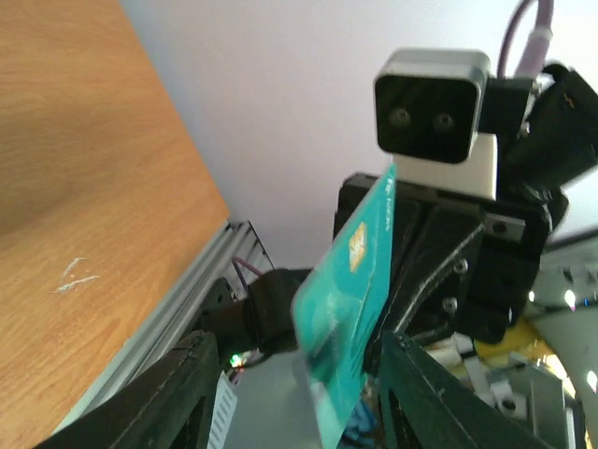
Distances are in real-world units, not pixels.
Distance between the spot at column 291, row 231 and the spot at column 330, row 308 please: 648mm
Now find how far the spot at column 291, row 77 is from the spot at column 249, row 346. 440mm
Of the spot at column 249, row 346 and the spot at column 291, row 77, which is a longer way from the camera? The spot at column 291, row 77
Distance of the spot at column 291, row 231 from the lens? 730mm
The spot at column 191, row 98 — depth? 643mm
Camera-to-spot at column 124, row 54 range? 522mm
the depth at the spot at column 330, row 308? 82mm
